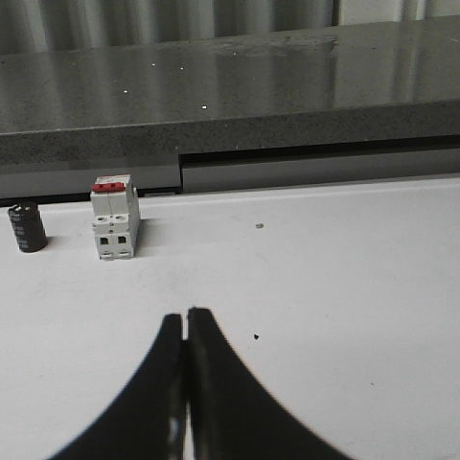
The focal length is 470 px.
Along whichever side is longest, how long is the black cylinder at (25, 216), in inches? 2.1in
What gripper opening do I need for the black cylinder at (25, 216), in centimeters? 2.7cm
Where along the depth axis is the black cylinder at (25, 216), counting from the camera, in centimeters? 47.8cm
